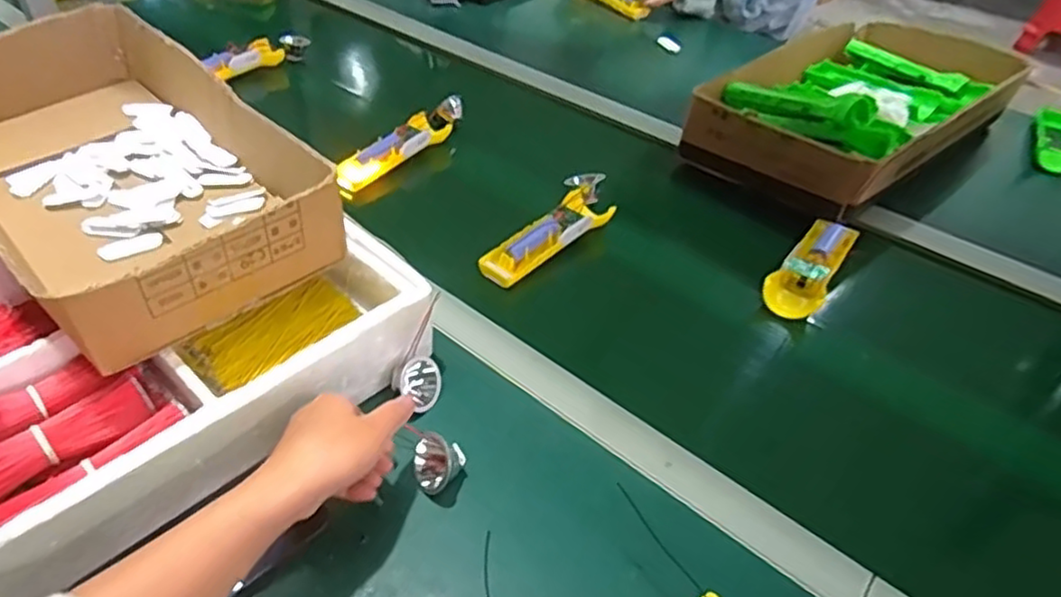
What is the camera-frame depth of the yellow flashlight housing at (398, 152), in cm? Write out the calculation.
Edge pixels: (337, 184), (462, 107)
Physical size parallel to the image plane ~ 18.2 cm
Size in pixels = sqrt((462 - 337)**2 + (184 - 107)**2) = 147 px
Focal length ~ 670 px
Depth = focal length * physical size / size in pixels = 670 * 18.2 / 147 = 83.0 cm
